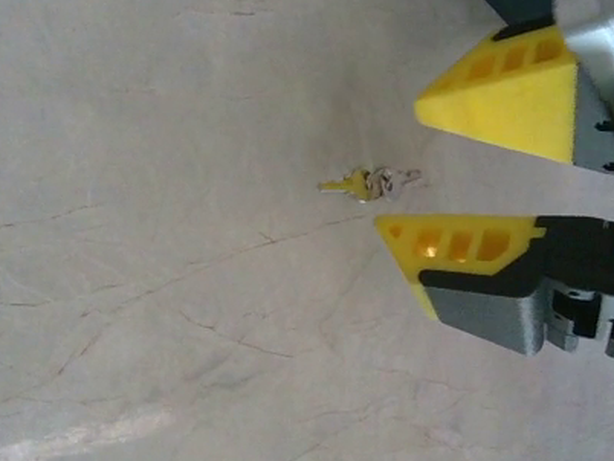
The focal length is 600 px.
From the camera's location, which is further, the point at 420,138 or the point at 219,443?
the point at 420,138

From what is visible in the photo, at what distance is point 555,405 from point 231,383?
316 millimetres

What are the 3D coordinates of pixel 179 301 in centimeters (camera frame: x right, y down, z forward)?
(-4.3, 2.4, 20.1)

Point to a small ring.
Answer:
[378, 180]

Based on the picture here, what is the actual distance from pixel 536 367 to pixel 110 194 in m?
0.335

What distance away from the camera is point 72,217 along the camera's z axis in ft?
0.561

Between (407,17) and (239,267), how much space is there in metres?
0.129

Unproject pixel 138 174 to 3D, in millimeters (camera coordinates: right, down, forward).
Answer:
(-52, -17, 184)

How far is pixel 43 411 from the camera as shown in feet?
0.567

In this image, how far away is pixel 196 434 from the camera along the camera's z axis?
21.5 centimetres

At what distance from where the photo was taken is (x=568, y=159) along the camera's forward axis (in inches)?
8.96

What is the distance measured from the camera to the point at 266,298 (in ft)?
0.750

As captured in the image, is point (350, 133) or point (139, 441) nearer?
point (139, 441)

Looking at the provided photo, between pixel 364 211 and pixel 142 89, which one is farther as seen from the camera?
pixel 364 211

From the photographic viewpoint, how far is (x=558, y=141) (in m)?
0.221

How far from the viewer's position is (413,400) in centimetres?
31.1

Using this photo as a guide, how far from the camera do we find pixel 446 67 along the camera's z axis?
284 mm

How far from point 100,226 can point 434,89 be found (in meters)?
0.133
